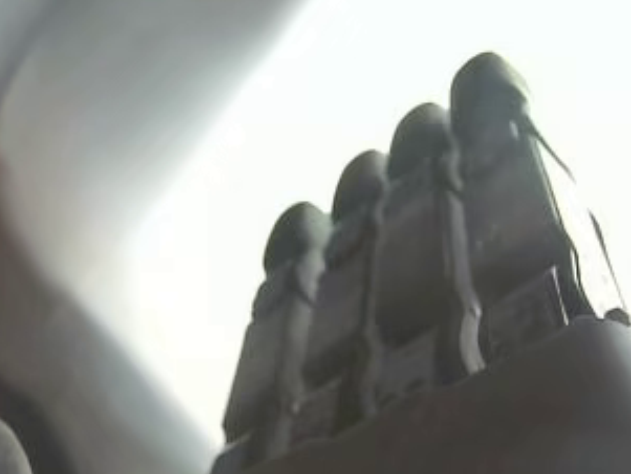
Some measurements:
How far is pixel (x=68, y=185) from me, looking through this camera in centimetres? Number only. 45.8
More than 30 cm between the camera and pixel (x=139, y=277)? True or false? True
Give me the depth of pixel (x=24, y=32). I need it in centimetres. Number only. 39.6
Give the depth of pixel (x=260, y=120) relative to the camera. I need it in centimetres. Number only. 41.4
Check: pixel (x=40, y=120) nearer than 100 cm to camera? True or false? True
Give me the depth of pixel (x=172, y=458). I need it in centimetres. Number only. 54.5
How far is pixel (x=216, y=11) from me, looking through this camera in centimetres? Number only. 38.9
